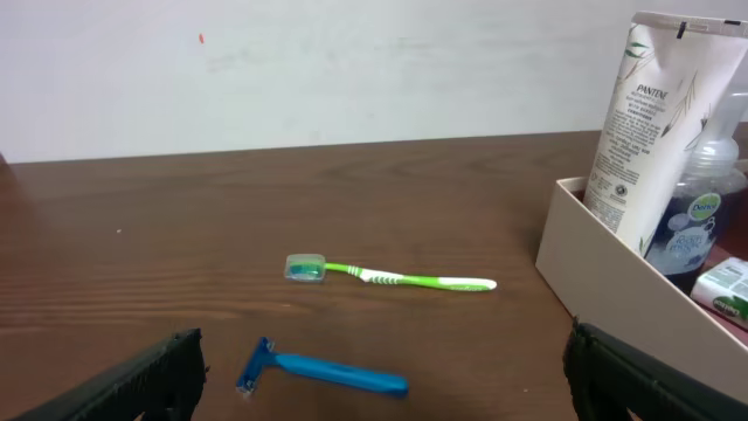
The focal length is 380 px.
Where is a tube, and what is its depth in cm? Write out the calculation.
Pixel: (684, 52)
Edges: (613, 98), (695, 139)
Size in the image = √((695 − 613)² + (139 − 98)²) = 92 px
Real size ≈ 5.4 cm
Distance = focal length × real size ÷ size in the image = 380 × 5.4 ÷ 92 = 22.3 cm
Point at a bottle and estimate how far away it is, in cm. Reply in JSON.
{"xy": [699, 211], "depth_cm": 27.7}
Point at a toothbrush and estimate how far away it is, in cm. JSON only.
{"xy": [307, 267], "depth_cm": 34.7}
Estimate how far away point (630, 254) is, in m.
0.228
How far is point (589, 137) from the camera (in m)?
0.598
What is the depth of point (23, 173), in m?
0.550
